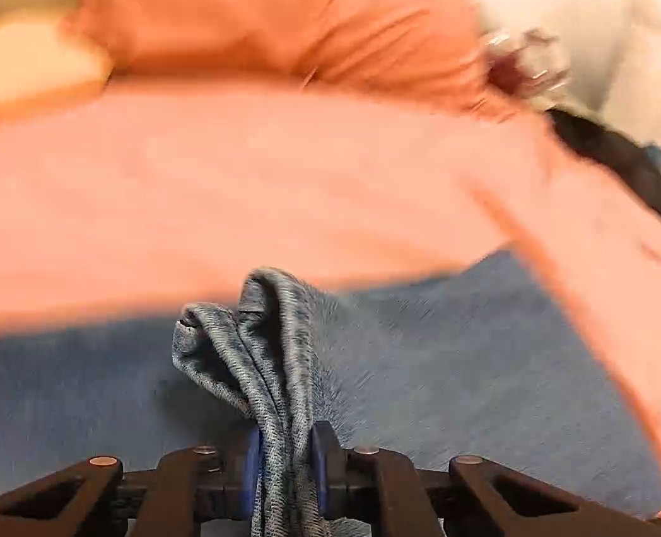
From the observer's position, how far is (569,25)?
1312 millimetres

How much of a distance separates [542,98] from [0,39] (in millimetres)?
942

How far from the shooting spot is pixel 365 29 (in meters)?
0.617

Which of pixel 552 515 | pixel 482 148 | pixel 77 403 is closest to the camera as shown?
pixel 552 515

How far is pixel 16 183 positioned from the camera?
12.77 inches

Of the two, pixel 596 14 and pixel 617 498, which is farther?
pixel 596 14

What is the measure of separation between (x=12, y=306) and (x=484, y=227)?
0.388m

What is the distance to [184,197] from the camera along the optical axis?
1.152ft

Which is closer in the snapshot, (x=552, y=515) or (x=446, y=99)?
(x=552, y=515)

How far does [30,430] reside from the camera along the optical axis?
0.559 feet

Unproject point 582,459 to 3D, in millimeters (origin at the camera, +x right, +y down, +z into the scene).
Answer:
(144, 102, 219)

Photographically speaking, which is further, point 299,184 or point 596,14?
point 596,14

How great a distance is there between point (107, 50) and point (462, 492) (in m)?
0.609

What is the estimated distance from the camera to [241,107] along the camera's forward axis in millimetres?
507

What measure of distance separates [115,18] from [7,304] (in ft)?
1.435

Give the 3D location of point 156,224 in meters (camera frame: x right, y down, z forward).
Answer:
(-0.124, -0.034, 0.320)

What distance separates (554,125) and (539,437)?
72.1cm

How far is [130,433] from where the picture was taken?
0.604 ft

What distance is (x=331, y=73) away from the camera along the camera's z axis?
639mm

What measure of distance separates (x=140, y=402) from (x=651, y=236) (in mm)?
653

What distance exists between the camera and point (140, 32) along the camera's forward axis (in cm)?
50.0

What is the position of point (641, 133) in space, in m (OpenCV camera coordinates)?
(0.990, -0.452, 1.202)

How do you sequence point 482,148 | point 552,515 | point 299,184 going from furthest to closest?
point 482,148, point 299,184, point 552,515
